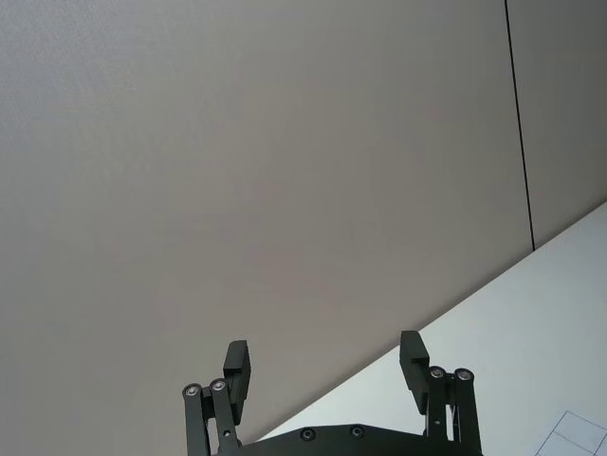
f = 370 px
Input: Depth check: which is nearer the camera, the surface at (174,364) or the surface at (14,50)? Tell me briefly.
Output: the surface at (14,50)
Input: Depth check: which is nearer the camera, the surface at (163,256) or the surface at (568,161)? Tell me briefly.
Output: the surface at (163,256)
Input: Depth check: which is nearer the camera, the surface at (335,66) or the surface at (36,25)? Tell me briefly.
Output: the surface at (36,25)
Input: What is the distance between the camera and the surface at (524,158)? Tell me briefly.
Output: Roughly 53.8 centimetres from the viewpoint.
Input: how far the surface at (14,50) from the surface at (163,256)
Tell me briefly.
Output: Somewhere around 16.2 centimetres.
